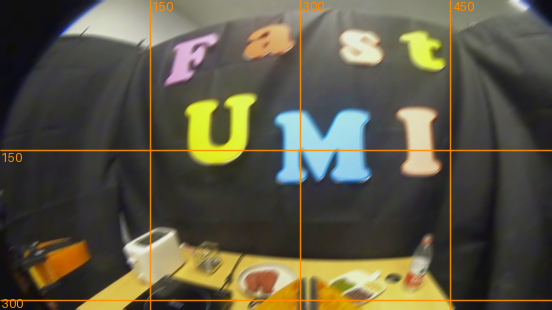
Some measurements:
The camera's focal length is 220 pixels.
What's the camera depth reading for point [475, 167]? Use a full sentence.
The distance from the camera to point [475, 167] comes out to 57.9 cm.
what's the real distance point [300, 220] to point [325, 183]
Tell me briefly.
distance from point [300, 220] to point [325, 183] is roughly 19.6 cm
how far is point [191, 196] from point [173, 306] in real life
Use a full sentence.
A string stretched from point [173, 306] to point [191, 196] would measure 57.4 cm.
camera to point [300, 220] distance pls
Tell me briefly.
The camera sees point [300, 220] at a depth of 79.5 cm.
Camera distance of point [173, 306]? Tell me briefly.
The distance between the lens and point [173, 306] is 38.7 cm.
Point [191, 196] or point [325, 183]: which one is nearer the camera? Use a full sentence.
Of point [325, 183] and point [191, 196], the one nearer the lens is point [325, 183].
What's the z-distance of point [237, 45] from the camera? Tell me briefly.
Looking through the camera, point [237, 45] is about 87.4 cm away.
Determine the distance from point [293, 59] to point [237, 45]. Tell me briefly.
Point [293, 59] and point [237, 45] sit about 29.7 cm from each other.
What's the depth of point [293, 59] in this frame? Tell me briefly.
The distance from the camera to point [293, 59] is 81.3 cm.
